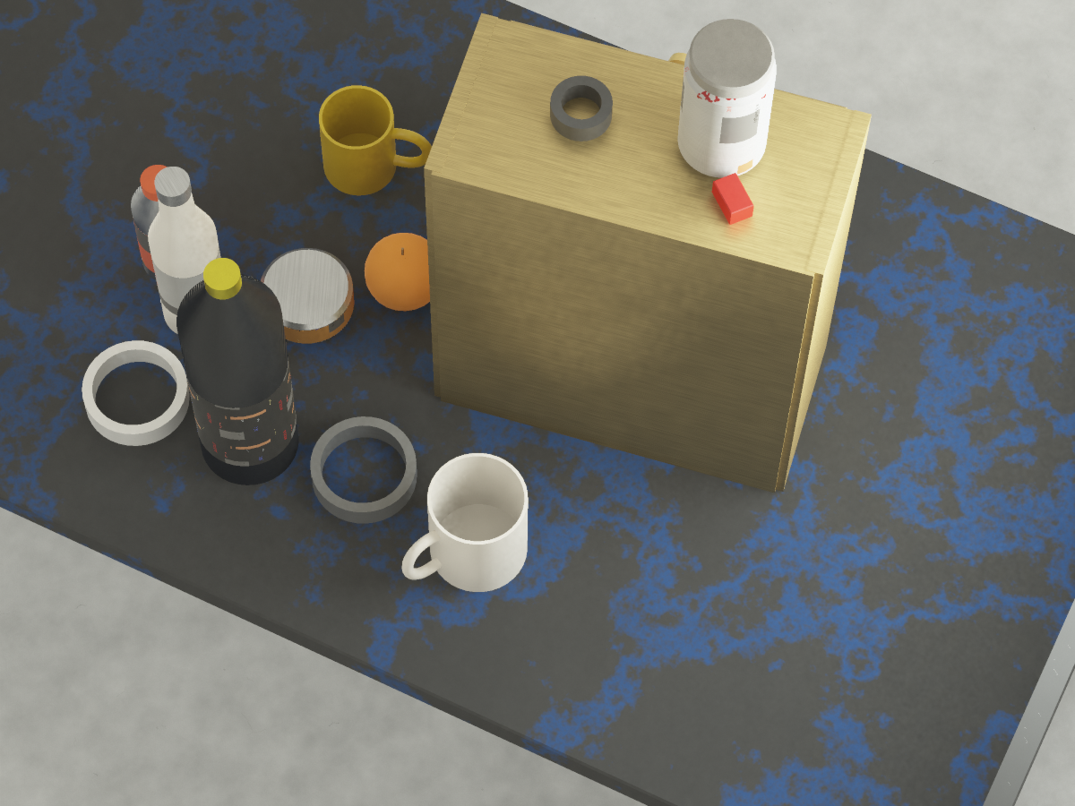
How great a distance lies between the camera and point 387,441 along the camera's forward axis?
2835mm

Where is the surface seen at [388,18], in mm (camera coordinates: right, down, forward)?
(-143, -370, 3039)

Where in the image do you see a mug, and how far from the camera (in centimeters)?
(363, 141), 297.3 centimeters

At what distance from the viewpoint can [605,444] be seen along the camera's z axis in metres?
2.835

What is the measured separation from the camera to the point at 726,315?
2.557 m

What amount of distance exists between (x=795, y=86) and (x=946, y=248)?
1.051 meters

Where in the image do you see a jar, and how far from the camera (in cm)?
(726, 98), 239.1 cm

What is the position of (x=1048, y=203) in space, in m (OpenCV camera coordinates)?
(0.627, -0.244, 3.878)

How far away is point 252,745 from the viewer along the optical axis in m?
3.556

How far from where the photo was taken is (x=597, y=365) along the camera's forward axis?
270.3cm

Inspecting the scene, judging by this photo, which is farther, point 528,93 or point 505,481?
point 505,481

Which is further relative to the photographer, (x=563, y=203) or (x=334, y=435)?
(x=334, y=435)

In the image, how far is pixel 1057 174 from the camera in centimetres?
389.7

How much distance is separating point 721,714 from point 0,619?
3.885 feet

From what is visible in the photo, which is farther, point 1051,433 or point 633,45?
point 633,45

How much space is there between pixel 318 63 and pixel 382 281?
0.922 ft

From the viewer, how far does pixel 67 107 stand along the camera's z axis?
2.991 meters

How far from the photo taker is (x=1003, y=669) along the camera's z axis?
274.6 cm

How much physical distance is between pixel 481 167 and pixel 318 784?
122.0cm
